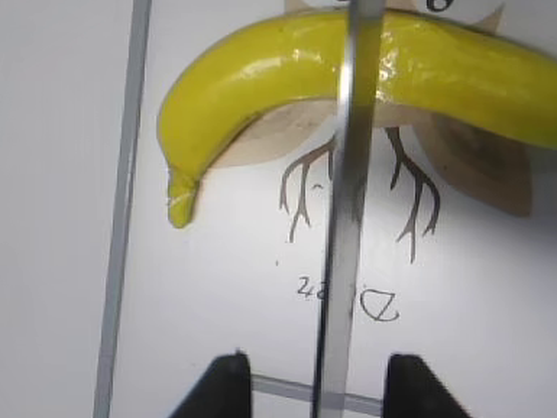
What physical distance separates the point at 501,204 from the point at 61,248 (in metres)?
0.199

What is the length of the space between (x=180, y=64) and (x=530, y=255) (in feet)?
0.550

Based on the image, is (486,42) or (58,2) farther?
(58,2)

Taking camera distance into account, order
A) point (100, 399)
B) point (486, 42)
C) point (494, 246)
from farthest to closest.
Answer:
point (100, 399) > point (494, 246) > point (486, 42)

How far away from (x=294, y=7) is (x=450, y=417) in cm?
22.6

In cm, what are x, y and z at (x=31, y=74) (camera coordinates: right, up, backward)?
(-11.0, 6.0, -32.3)

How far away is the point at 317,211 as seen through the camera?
305 millimetres

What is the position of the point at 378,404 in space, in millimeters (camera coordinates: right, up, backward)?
(45, -87, -314)

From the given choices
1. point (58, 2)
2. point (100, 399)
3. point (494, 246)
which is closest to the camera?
point (494, 246)

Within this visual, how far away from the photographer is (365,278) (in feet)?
1.002

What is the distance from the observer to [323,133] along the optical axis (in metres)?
0.298

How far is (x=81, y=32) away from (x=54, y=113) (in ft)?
0.126

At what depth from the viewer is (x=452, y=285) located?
298 millimetres

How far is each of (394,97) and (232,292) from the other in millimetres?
115

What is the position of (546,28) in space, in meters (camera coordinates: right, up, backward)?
(0.104, 0.070, -0.274)

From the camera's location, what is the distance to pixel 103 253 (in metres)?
0.331

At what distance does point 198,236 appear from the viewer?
317 mm

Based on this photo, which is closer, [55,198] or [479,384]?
[479,384]

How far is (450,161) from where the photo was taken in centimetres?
29.0

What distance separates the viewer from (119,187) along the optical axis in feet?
1.051

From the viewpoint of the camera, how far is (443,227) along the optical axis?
29.5 centimetres

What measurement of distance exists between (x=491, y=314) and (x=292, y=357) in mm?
89

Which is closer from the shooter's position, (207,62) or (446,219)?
(207,62)
